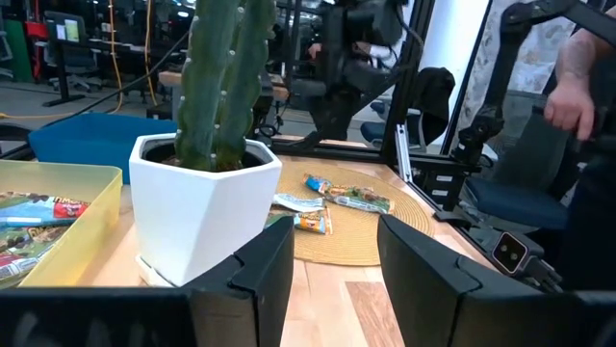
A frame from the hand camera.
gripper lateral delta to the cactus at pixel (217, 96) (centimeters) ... left 9
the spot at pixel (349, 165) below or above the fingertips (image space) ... above
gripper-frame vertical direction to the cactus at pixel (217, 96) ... up
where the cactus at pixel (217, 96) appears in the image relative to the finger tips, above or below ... above
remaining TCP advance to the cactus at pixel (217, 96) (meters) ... 0.18
